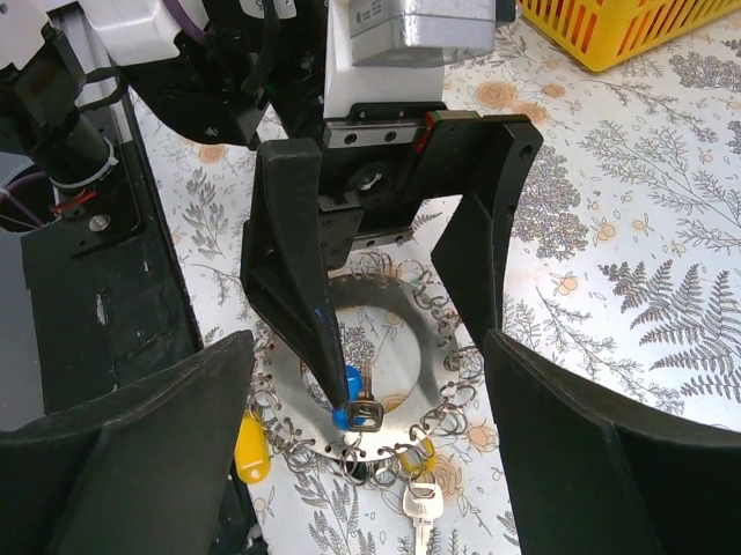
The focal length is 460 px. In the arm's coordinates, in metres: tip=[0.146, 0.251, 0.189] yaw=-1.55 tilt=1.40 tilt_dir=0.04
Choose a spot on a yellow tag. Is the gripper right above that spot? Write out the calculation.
Yellow tag: pixel (412, 463)
Spot straight below the gripper: (399, 443)
Gap right in the picture ≈ 0.008 m
Gap up in the picture ≈ -0.011 m
Picture right, in the arm's axes = (cos(yaw), sin(yaw)) = (cos(-1.55), sin(-1.55)) = (0.021, -1.000)
Picture up, in the arm's axes = (-sin(yaw), cos(yaw)) = (1.000, 0.021)
Move = gap right * picture right + gap up * picture up = 0.008 * (0.021, -1.000) + (-0.011) * (1.000, 0.021) = (-0.011, -0.008) m
Target = tip + move = (0.146, 0.251) + (-0.011, -0.008) = (0.135, 0.243) m
Distance to move = sqrt((-0.011)^2 + (-0.008)^2) = 0.014 m
Lined up (within 0.02 m)? 0.014 < 0.02, so yes
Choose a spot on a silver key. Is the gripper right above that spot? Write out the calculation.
Silver key: pixel (423, 497)
Spot straight below the gripper: (399, 443)
Gap right in the picture ≈ 0.014 m
Gap up in the picture ≈ -0.032 m
Picture right, in the arm's axes = (cos(yaw), sin(yaw)) = (cos(-1.55), sin(-1.55)) = (0.021, -1.000)
Picture up, in the arm's axes = (-sin(yaw), cos(yaw)) = (1.000, 0.021)
Move = gap right * picture right + gap up * picture up = 0.014 * (0.021, -1.000) + (-0.032) * (1.000, 0.021) = (-0.032, -0.015) m
Target = tip + move = (0.146, 0.251) + (-0.032, -0.015) = (0.114, 0.236) m
Distance to move = sqrt((-0.032)^2 + (-0.015)^2) = 0.035 m
Lined up (within 0.02 m)? 0.035 >= 0.02, so no
